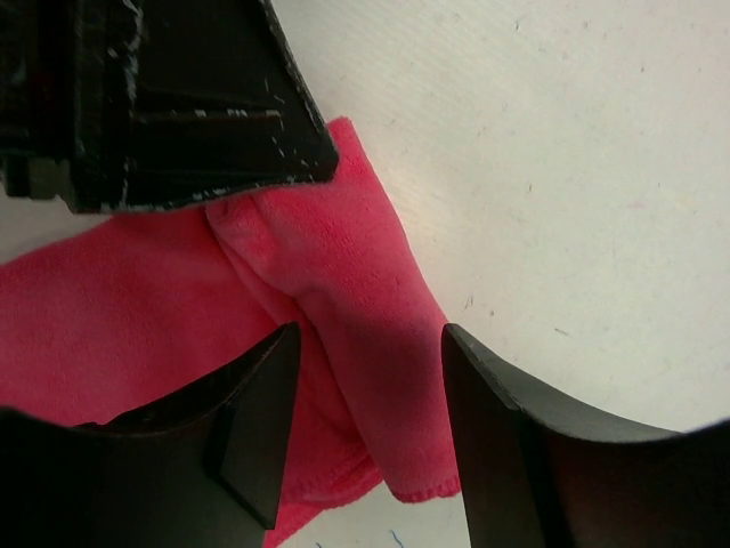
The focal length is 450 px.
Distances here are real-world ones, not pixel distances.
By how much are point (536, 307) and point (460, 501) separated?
11.5 cm

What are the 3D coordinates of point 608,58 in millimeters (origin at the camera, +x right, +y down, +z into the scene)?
(121, -114, 228)

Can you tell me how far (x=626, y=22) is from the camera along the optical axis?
22.8 cm

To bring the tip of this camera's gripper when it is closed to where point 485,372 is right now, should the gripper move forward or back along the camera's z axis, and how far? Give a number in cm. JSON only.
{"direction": "back", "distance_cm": 4.7}

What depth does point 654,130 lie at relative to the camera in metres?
0.25

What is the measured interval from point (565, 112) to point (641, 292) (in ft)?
0.39

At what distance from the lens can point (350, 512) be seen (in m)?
0.22

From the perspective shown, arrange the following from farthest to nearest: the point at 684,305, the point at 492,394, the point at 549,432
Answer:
the point at 684,305 > the point at 492,394 > the point at 549,432

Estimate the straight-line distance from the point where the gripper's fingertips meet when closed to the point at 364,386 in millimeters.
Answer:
23

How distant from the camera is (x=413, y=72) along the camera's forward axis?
7.69 inches

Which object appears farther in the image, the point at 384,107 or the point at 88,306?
the point at 384,107

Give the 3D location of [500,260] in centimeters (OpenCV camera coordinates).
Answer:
(6.4, -1.0, 22.7)

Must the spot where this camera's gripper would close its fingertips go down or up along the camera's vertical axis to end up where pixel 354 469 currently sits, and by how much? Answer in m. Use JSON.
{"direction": "down", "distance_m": 0.057}

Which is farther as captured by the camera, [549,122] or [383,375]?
[549,122]

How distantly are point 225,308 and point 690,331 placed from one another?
0.28 m

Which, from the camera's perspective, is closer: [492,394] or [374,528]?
[492,394]

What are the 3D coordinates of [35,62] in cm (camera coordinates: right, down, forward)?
(-5.9, -3.8, 7.7)

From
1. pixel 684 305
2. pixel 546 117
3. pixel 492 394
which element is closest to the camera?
pixel 492 394

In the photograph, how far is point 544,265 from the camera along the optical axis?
237 mm

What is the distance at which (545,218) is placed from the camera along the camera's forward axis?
0.762ft

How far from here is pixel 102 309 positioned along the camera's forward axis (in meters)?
0.16

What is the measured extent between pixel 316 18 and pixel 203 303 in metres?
0.12

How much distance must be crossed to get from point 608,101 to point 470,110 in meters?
0.08

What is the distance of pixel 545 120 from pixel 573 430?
0.19 m

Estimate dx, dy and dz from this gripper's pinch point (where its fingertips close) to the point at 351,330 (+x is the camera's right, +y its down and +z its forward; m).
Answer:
(-0.006, -0.001, 0.009)

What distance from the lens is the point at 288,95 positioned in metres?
0.13

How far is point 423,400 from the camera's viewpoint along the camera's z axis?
0.527 ft
